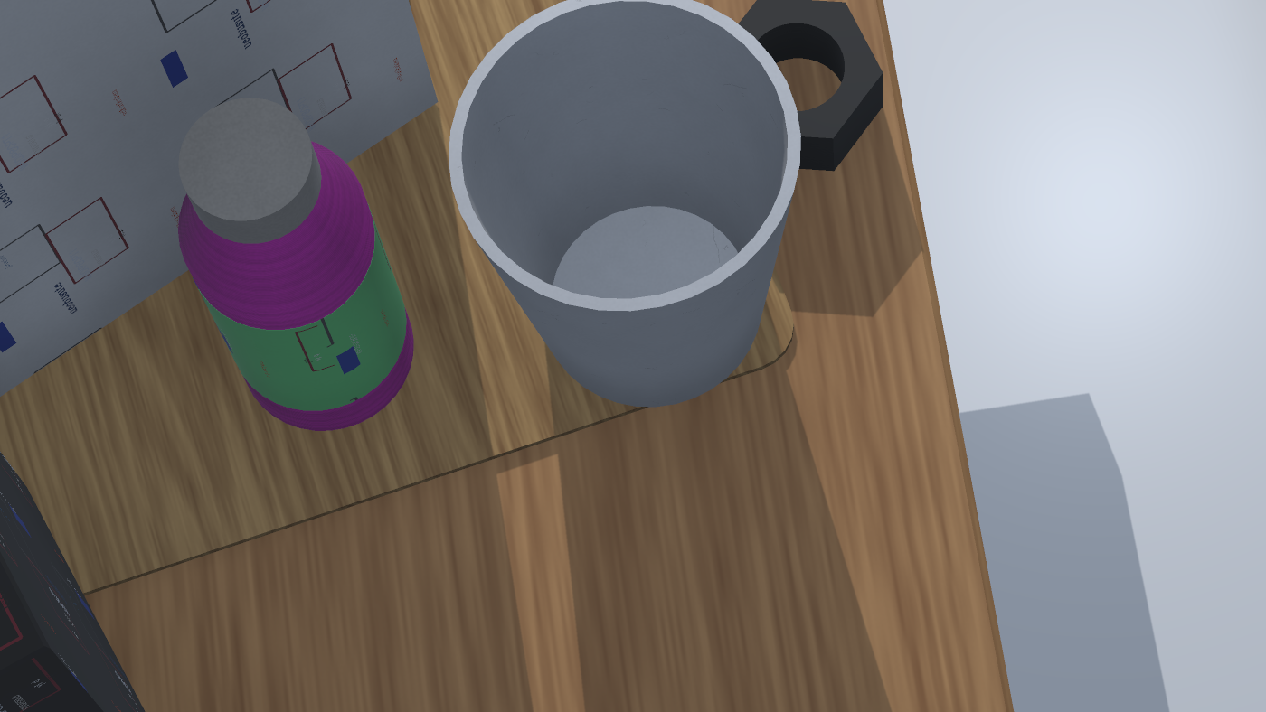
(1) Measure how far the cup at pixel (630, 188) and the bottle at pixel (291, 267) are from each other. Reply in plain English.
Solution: The 3D distance between the cup at pixel (630, 188) and the bottle at pixel (291, 267) comes to 0.119 metres.
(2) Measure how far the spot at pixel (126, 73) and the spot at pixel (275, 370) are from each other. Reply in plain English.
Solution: The 3D distance between the spot at pixel (126, 73) and the spot at pixel (275, 370) comes to 0.085 metres.
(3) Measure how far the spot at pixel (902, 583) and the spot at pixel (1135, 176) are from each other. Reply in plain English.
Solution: The 3D distance between the spot at pixel (902, 583) and the spot at pixel (1135, 176) comes to 0.810 metres.
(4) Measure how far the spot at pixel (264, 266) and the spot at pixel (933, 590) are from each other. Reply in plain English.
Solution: The 3D distance between the spot at pixel (264, 266) and the spot at pixel (933, 590) comes to 0.186 metres.
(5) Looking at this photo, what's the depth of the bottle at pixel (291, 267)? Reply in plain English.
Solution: From where the picture was taken, the bottle at pixel (291, 267) is about 0.760 metres away.
